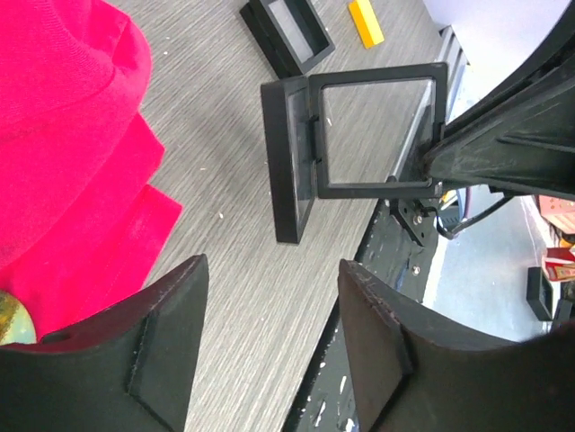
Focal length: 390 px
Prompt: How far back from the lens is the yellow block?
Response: 42.5 centimetres.

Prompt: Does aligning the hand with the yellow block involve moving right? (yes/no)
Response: Yes.

